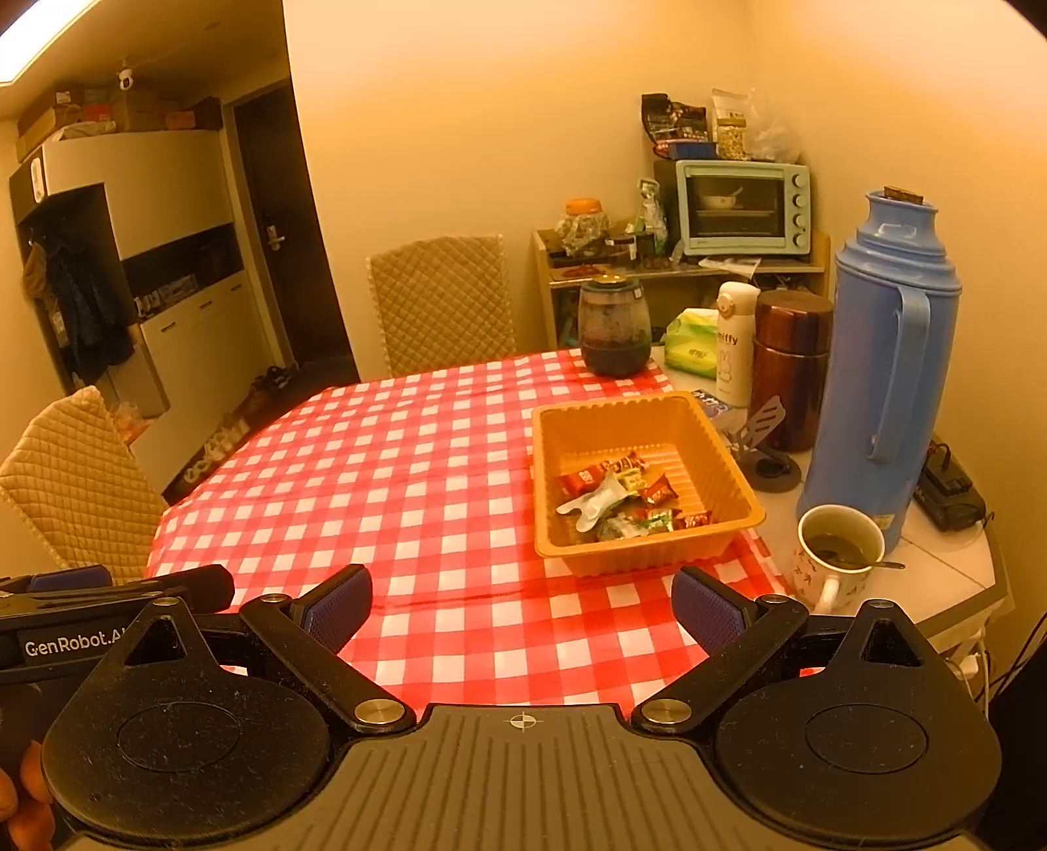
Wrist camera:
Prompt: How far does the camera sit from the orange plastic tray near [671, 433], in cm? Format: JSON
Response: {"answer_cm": 63.4}

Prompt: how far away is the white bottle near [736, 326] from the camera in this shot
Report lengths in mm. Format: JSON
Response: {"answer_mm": 633}

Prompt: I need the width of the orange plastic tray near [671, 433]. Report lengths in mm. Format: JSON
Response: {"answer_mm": 213}

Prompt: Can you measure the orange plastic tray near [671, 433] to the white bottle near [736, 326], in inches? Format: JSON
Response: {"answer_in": 7.3}

